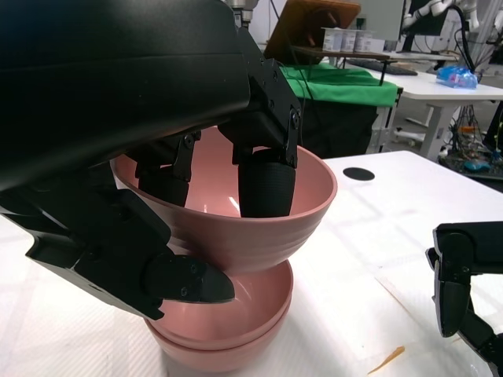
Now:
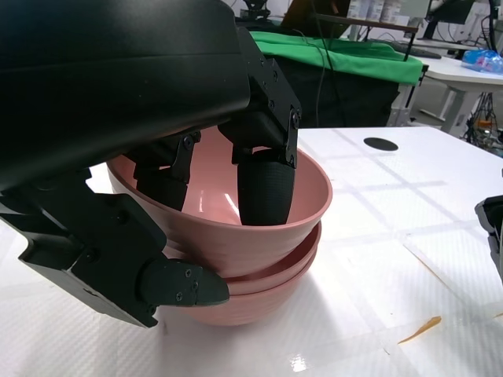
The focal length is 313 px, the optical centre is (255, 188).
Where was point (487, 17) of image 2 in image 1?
[459, 30]
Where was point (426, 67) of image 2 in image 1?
[401, 89]
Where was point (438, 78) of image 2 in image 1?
[414, 98]
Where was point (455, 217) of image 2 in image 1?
[423, 245]
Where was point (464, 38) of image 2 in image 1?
[442, 48]
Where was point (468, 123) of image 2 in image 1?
[452, 130]
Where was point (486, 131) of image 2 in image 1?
[471, 136]
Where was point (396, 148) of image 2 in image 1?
[373, 177]
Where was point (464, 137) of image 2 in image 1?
[449, 145]
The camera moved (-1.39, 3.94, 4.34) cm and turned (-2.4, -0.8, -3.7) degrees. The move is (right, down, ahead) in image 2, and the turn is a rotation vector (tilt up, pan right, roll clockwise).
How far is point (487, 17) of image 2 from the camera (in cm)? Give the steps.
Match in image 1: (459, 30)
Lens distortion: small
Corrected for the turn = (459, 30) rotated by (2.4, 0.8, 3.7) degrees = (480, 26)
Shift in y = 26 - 17 = 9 px, too small to triangulate
Depth ≈ 235.0 cm
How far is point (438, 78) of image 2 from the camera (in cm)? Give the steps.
Match in image 1: (414, 98)
Lens distortion: small
Corrected for the turn = (414, 98) rotated by (2.4, 0.8, 3.7) degrees = (428, 94)
Shift in y = 94 - 78 = 16 px
Pixels from centre = 94 - 188 = -94 px
Depth = (focal length · move down - pixels from centre · move ahead) / shift = (313 · 3.94 - (-94) · 4.34) / 16 = (1233.22 - (-407.96)) / 16 = 1641.18 / 16 = 102.6 cm
